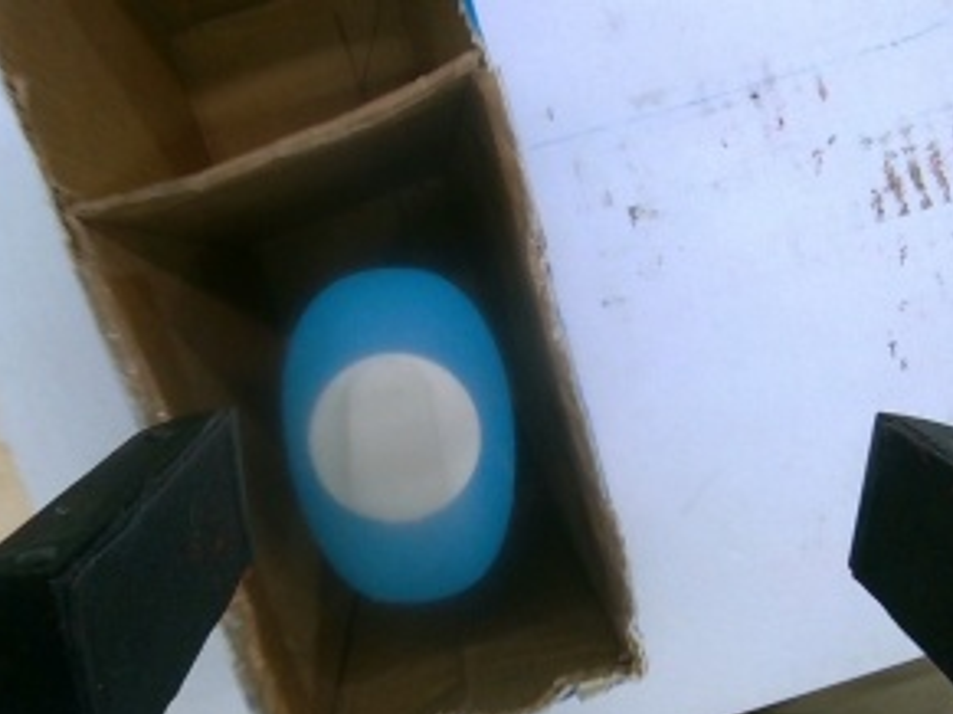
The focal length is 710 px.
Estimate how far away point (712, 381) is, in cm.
33.8
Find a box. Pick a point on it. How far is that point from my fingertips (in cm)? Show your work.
Where the fingertips would meet: at (543, 436), depth ~ 11.2 cm
Box: at (211, 90), depth ~ 30.2 cm
Ahead = object depth - fingertip depth = 30.2 - 11.2 = 19.0 cm
Right of the fingertips ~ -12.4 cm
Down from the fingertips ~ -13.7 cm
Distance = sqrt(ahead**2 + right**2 + down**2) = sqrt(19.0**2 + (-12.4)**2 + (-13.7)**2) = 26.5 cm
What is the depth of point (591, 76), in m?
0.316
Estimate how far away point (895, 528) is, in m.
0.087
